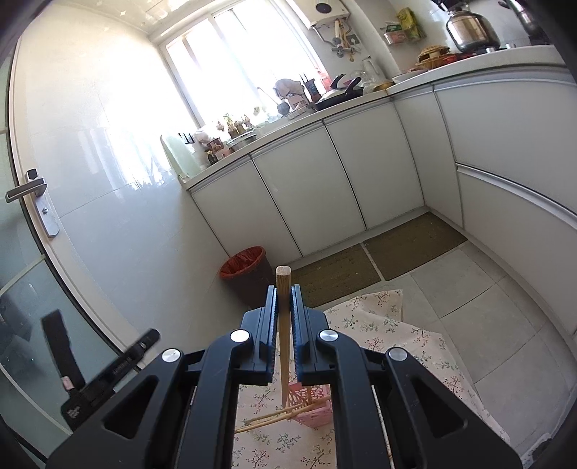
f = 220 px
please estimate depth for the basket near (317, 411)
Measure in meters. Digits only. 0.274
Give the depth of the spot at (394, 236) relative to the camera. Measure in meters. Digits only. 1.168
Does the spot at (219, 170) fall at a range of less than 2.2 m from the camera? yes
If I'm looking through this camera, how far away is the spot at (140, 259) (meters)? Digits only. 0.675
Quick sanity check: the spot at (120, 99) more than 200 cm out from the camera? no
